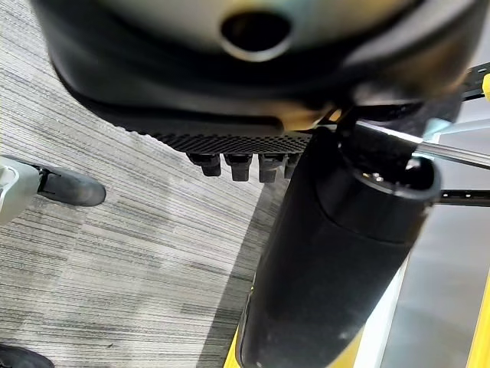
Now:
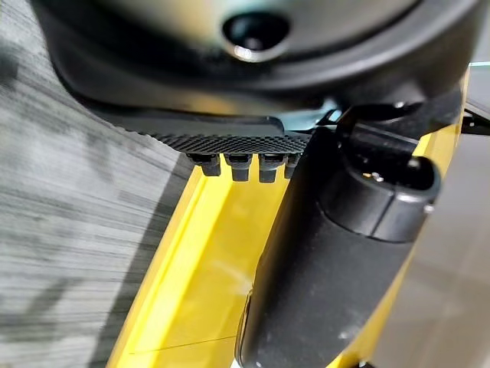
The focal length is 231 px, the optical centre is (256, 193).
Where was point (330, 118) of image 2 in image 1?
on the gripper
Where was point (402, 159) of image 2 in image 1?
on the gripper
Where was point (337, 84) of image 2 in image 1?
on the gripper
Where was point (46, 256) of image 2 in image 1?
out of view
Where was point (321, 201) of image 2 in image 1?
on the gripper
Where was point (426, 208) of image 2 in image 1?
on the gripper
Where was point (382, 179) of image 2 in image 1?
on the gripper
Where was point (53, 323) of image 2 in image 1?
out of view
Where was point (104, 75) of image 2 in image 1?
on the gripper
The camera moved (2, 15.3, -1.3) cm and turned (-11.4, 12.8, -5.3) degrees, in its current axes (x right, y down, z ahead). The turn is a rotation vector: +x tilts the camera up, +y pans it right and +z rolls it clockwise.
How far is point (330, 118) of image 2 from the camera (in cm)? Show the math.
Match in image 1: it moves with the camera, so can't triangulate
Estimated depth ≈ 6.2 cm
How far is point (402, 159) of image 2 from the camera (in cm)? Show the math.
Match in image 1: it moves with the camera, so can't triangulate
Estimated depth ≈ 6.1 cm
